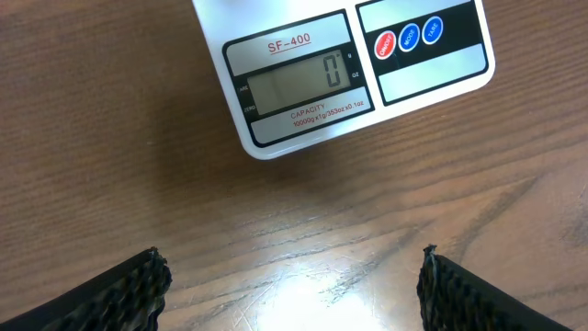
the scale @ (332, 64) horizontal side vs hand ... Right
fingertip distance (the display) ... 10.1 centimeters
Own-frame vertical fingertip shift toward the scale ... Up
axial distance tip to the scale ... 9.3 centimeters
